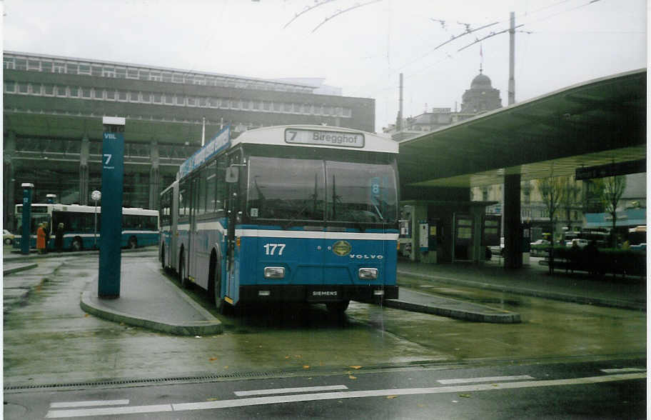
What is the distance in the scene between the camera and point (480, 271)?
1009 inches

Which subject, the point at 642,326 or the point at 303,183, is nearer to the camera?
the point at 303,183

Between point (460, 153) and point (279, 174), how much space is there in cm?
1414

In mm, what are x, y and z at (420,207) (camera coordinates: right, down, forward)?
(4521, -119, 31281)

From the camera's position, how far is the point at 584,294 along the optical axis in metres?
16.8

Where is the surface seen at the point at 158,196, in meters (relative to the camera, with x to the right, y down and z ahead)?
(-11.97, -0.94, 46.81)

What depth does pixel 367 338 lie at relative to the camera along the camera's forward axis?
9797 mm

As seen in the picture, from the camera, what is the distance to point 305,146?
1016 cm

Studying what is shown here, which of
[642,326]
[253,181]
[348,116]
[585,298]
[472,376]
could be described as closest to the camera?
[472,376]

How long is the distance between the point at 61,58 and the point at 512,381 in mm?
32659

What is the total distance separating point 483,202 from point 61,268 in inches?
738

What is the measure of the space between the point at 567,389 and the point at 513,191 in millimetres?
22373

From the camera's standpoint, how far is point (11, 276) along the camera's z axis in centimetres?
2019

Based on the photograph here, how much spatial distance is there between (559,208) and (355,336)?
5444 cm

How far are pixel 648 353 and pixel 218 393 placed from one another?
4.43 metres

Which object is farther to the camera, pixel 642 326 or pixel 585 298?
pixel 585 298

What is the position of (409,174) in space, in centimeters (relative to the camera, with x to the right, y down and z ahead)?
(385, -162, 3005)

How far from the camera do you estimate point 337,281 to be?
10234mm

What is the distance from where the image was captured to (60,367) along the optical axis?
7383 mm

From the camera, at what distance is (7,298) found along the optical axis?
1403 cm

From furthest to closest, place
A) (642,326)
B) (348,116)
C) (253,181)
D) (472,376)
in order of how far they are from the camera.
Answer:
1. (348,116)
2. (642,326)
3. (253,181)
4. (472,376)

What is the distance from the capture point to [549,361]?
328 inches
